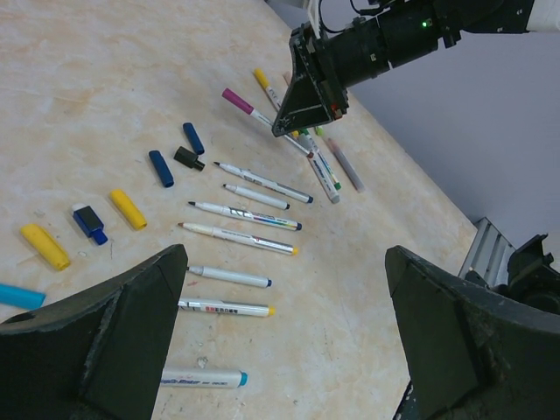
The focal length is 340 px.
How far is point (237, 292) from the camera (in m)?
0.33
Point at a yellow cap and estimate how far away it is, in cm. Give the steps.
Pixel: (44, 242)
Opposite edges: (26, 225), (67, 266)
Span in the image = sqrt((67 - 26)^2 + (266 - 225)^2) = 58 px
Physical span: about 4.3 cm
Distance from the camera = focal length * physical span / span in the image = 340 * 4.3 / 58 = 25.2 cm
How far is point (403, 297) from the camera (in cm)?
12.6
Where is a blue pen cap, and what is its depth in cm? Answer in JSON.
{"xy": [189, 130], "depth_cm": 40.1}
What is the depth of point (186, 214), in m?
0.34
